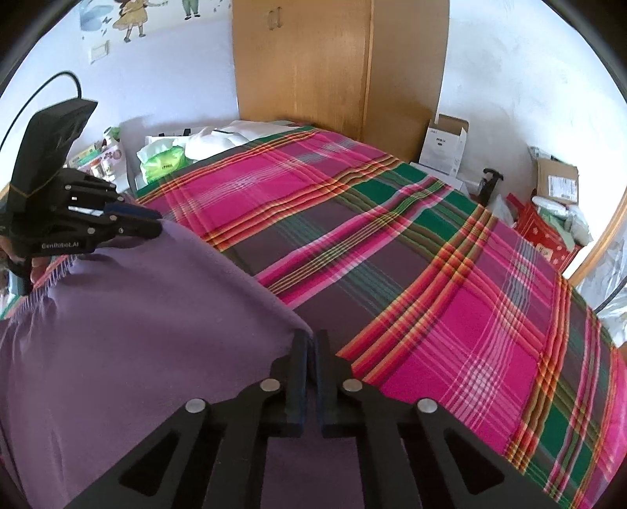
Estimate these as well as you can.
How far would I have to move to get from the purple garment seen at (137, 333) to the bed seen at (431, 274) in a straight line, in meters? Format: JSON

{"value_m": 0.206}

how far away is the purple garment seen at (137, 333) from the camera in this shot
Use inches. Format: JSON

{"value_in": 4.7}

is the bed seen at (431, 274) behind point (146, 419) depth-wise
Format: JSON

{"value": true}

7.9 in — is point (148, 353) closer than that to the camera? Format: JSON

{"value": true}

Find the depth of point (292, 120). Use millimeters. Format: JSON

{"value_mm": 788}

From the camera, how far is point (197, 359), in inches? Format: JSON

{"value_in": 4.6}

